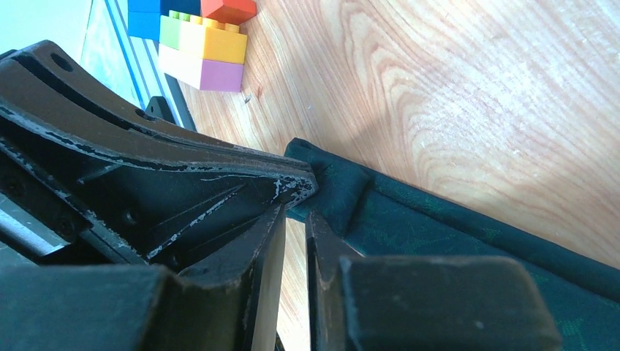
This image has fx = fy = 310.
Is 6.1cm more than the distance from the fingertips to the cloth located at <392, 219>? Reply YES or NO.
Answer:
YES
